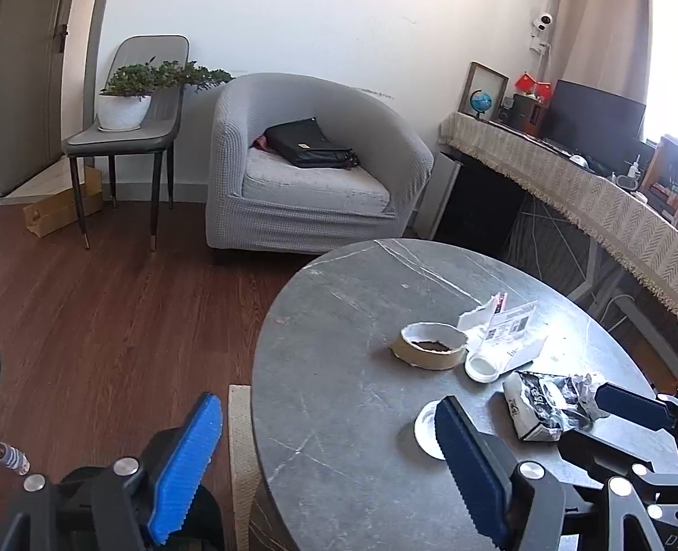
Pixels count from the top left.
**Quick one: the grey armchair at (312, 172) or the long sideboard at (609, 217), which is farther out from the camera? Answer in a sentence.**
Of the two, the long sideboard at (609, 217) and the grey armchair at (312, 172), the farther is the grey armchair.

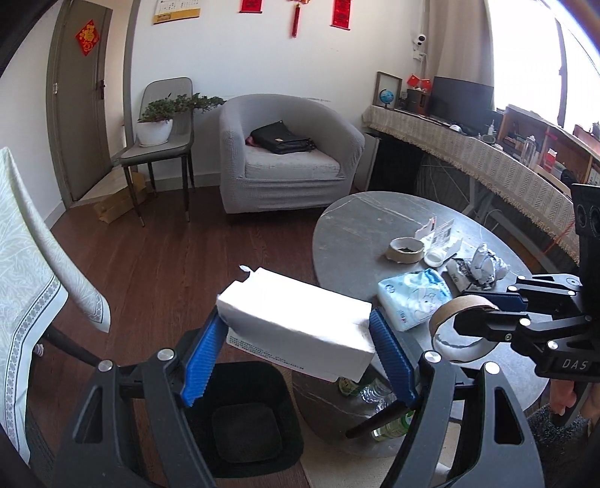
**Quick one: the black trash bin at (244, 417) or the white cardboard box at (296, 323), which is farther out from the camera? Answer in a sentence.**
Of the two, the white cardboard box at (296, 323) and the black trash bin at (244, 417), the farther is the black trash bin.

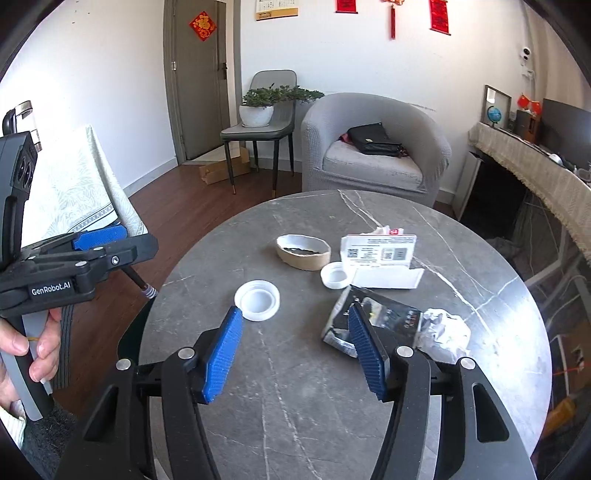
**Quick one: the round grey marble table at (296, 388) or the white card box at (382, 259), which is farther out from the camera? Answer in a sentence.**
Of the two, the white card box at (382, 259) and the round grey marble table at (296, 388), the farther is the white card box.

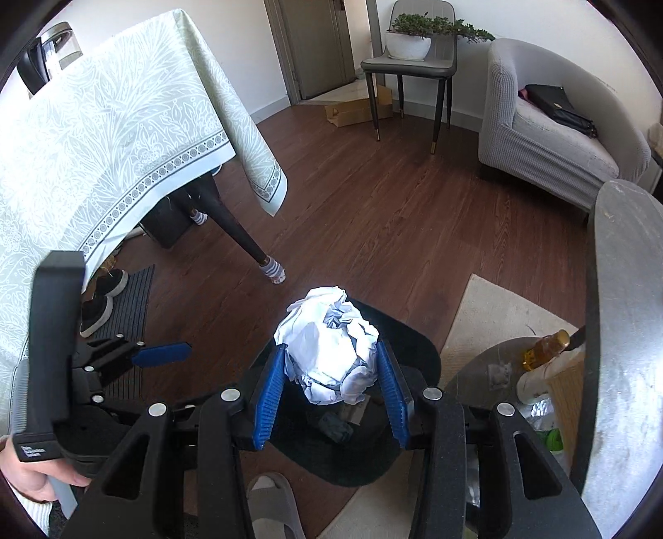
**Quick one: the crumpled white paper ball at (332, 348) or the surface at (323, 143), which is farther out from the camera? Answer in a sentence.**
Of the two, the surface at (323, 143) and the crumpled white paper ball at (332, 348), the farther is the surface at (323, 143).

